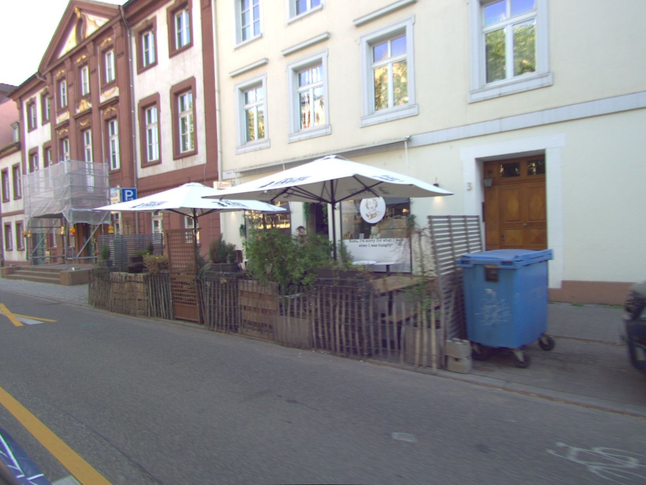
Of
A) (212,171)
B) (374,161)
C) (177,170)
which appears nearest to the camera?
(374,161)

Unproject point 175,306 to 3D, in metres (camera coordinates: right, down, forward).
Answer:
(-2.96, 1.26, 8.10)

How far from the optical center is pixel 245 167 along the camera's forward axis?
518 inches

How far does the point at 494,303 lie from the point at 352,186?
4605mm

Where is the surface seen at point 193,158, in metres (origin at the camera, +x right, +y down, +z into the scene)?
(-4.77, -3.01, 14.85)

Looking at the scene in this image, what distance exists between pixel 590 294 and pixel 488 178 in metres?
3.12

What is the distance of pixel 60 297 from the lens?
1308cm

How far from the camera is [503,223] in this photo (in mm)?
8996

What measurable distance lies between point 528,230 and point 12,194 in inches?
1262

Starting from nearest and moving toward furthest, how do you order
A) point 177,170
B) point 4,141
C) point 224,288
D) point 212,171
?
point 224,288
point 212,171
point 177,170
point 4,141

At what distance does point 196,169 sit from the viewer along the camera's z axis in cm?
1478

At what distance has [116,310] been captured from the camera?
9.69m

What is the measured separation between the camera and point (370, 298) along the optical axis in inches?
206

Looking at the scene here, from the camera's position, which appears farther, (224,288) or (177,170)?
(177,170)

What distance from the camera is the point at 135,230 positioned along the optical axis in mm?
17351

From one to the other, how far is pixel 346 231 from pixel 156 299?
5.13 m

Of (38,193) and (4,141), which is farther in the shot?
(4,141)

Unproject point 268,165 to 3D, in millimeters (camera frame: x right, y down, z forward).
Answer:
(-1623, -2240, 12083)

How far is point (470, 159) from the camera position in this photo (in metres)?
8.76

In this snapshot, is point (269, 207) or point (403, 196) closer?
point (403, 196)

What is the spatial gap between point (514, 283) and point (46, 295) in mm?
14805

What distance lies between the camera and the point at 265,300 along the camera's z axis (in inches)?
259

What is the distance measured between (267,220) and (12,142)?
26286 mm
